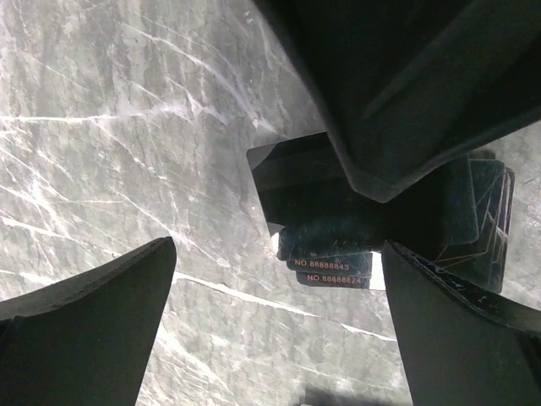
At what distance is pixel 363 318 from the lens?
174 millimetres

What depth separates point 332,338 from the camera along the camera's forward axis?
0.18 metres

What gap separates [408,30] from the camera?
0.219ft

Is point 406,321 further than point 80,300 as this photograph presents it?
Yes

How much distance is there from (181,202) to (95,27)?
0.09 meters

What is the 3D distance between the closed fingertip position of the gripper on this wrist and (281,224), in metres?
0.02

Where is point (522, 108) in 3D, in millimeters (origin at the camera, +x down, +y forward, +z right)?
(-18, 67, 48)

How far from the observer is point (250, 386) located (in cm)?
21.8

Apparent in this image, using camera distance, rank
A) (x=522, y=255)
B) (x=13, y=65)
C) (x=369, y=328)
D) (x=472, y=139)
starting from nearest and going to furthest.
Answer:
(x=472, y=139) < (x=522, y=255) < (x=369, y=328) < (x=13, y=65)

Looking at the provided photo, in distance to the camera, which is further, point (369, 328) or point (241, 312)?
point (241, 312)

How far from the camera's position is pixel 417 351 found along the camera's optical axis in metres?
0.11

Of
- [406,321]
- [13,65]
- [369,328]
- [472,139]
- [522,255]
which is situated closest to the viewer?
[472,139]

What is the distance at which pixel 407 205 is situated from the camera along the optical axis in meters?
0.14

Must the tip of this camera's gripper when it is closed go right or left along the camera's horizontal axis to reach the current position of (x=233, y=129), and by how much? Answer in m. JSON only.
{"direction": "left", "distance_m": 0.019}

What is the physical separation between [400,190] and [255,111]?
79mm

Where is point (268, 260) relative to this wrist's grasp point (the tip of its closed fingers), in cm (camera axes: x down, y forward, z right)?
(1.0, 3.3, -0.4)

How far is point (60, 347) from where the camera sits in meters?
0.08

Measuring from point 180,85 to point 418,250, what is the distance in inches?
4.94

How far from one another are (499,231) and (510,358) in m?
0.09

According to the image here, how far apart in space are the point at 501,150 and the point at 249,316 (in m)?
0.14

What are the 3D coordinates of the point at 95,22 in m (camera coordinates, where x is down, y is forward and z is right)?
(-0.083, 0.171, -0.080)

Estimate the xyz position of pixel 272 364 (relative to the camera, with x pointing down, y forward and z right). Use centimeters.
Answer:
(9.2, 20.6, 0.1)

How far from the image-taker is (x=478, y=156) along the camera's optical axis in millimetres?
131

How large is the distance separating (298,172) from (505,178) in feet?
0.26

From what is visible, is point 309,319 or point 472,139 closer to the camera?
point 472,139

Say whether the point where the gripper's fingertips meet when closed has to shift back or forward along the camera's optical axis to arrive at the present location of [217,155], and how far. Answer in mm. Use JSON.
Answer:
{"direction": "forward", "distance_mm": 23}

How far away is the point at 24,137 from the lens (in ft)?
0.70
